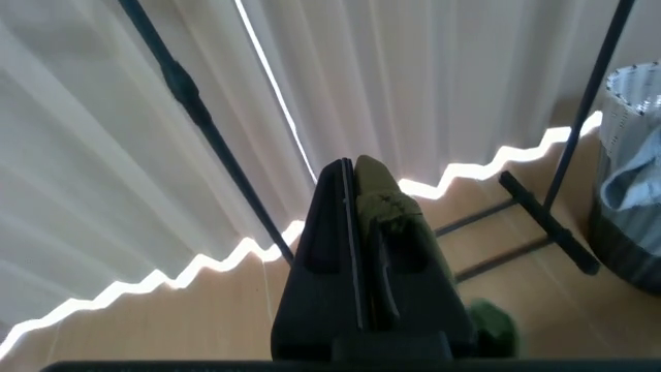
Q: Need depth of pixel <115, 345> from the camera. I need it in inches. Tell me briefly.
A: About 44.8 in from the camera.
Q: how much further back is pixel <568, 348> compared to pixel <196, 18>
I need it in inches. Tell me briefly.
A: The gap is 5.3 in.
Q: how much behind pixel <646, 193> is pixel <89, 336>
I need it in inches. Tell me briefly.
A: Around 21.3 in, I think.
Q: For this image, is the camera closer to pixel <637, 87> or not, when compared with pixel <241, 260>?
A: Yes.
